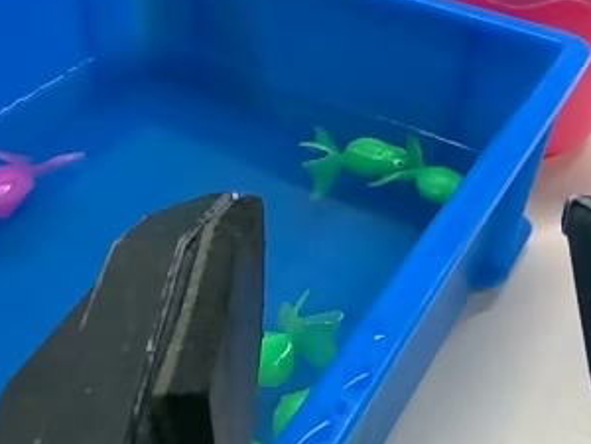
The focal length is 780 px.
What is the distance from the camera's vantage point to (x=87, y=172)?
28.7 centimetres

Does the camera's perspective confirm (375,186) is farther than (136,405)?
Yes

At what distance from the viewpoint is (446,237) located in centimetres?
17.9

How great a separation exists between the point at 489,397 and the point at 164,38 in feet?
0.677

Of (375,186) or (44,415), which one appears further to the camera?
(375,186)

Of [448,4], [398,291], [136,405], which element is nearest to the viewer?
[136,405]

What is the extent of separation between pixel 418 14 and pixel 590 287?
0.212m

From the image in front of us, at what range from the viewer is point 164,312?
0.212 feet

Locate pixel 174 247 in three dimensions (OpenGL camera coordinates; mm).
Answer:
(-11, -2, -72)

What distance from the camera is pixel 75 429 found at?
0.186 feet

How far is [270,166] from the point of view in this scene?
29.7 cm

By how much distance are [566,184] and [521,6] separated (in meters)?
0.075

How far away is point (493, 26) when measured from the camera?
0.267m

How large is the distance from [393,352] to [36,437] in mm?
100

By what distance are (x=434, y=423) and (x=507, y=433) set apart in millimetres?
21

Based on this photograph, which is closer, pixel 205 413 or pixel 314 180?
pixel 205 413

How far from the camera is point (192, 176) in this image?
289 millimetres

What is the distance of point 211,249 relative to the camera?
0.236 feet

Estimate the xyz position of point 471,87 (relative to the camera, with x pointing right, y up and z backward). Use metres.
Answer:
(0.065, 0.050, -0.279)

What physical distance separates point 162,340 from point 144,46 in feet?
0.968

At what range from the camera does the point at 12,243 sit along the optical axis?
25.1cm

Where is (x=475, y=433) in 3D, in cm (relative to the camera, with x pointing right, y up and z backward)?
(5.1, -6.0, -21.2)

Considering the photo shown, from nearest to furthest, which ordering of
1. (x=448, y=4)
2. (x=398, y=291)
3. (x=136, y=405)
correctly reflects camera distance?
1. (x=136, y=405)
2. (x=398, y=291)
3. (x=448, y=4)
